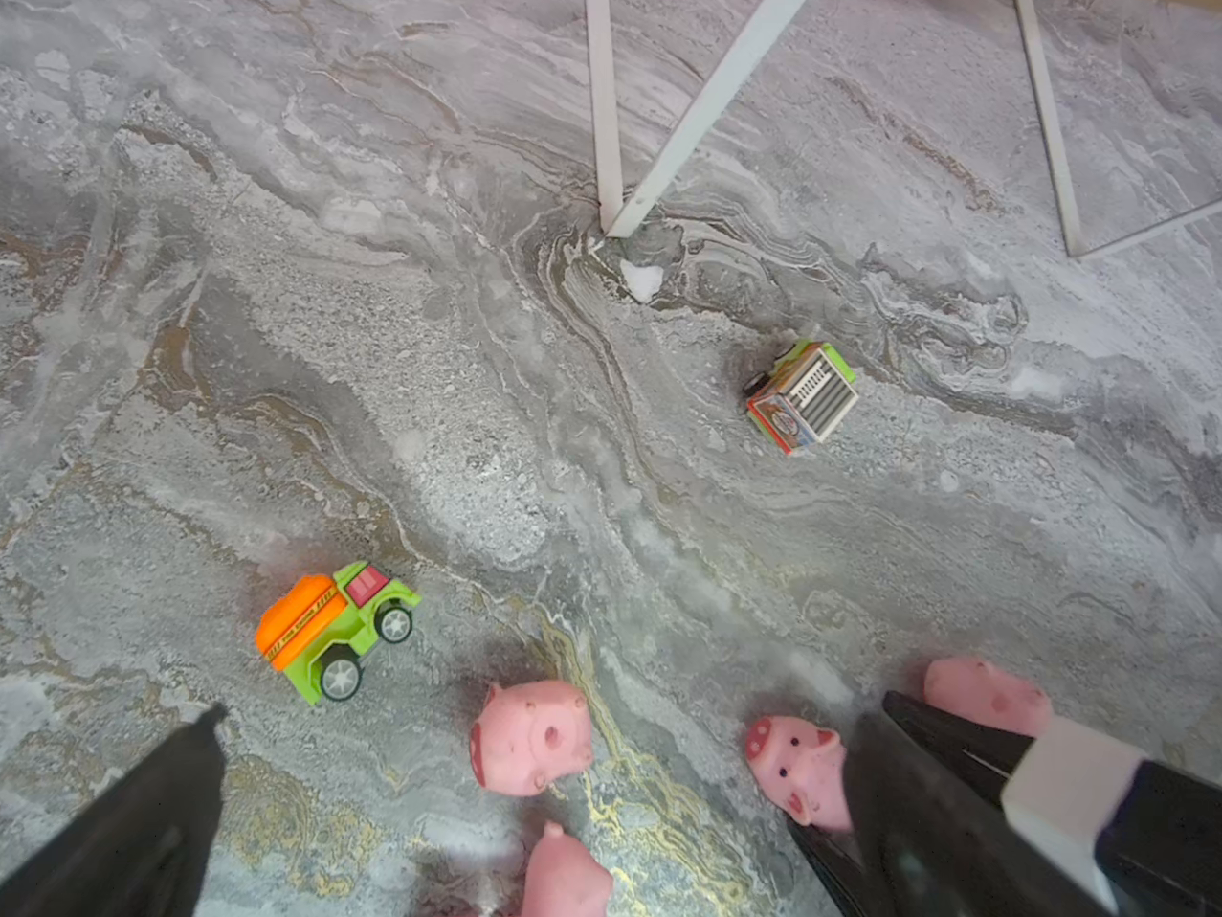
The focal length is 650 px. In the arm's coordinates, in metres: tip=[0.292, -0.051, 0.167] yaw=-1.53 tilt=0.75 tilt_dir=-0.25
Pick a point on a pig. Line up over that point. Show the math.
Pig: pixel (792, 751)
Going straight down, the gripper lands at: (428, 633)
Gap right in the image ≈ 0.138 m
Gap up in the image ≈ -0.043 m
Image right, in the arm's axes = (cos(yaw), sin(yaw)) = (cos(-1.53), sin(-1.53)) = (0.041, -0.999)
Image up, in the arm's axes = (-sin(yaw), cos(yaw)) = (0.999, 0.041)
Move = gap right · image right + gap up · image up = 0.138 · (0.041, -0.999) + (-0.043) · (0.999, 0.041) = (-0.037, -0.140) m
Goal = tip + move = (0.292, -0.051) + (-0.037, -0.140) = (0.255, -0.191) m
Distance to move = √((-0.037)² + (-0.140)²) = 0.145 m
Lined up already (within 0.02 m)? 0.145 ≥ 0.02, so no
